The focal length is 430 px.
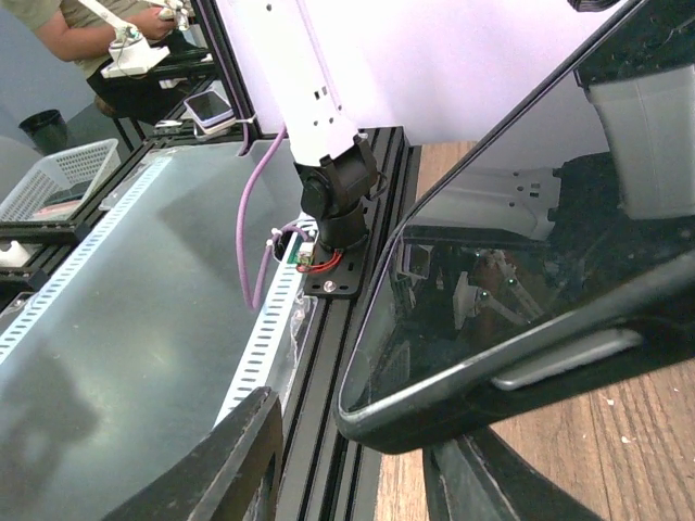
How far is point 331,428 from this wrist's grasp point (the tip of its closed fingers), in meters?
0.334

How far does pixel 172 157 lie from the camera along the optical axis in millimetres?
860

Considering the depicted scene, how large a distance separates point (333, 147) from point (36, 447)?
45.0 centimetres

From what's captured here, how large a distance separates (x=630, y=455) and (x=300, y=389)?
296 millimetres

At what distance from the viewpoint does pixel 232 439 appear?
0.068 metres

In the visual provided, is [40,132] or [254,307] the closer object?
[254,307]

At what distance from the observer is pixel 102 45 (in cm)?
130.1

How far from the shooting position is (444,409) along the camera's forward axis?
63 millimetres

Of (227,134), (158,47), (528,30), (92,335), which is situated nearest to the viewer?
(92,335)

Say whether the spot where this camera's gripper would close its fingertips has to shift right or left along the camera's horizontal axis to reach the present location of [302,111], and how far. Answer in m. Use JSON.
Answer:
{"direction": "left", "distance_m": 0.044}

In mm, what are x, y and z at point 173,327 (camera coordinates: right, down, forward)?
(-218, 84, 533)

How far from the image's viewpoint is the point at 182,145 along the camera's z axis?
0.890m

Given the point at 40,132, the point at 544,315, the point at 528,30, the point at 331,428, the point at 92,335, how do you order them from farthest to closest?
the point at 40,132
the point at 528,30
the point at 92,335
the point at 331,428
the point at 544,315

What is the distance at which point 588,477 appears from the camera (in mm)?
336

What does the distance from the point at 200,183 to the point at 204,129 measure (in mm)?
181

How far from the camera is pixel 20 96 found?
9.426ft

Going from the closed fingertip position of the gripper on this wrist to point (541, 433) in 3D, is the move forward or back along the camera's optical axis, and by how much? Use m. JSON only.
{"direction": "forward", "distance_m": 0.271}

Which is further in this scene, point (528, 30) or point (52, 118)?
point (52, 118)

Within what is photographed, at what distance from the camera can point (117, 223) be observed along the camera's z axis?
72.7 centimetres

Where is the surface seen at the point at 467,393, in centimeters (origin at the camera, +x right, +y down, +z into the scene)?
(1.7, 1.9, 6.0)

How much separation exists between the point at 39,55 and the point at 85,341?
338.0 centimetres

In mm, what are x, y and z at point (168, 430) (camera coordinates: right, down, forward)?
(-182, 175, 434)

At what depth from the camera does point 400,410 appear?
6.9 centimetres

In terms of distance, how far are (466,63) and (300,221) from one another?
1.217 ft

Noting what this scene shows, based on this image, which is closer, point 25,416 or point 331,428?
point 331,428

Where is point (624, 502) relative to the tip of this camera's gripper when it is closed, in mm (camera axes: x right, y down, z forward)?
(212, 150, 225)

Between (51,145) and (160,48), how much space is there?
213.0 cm
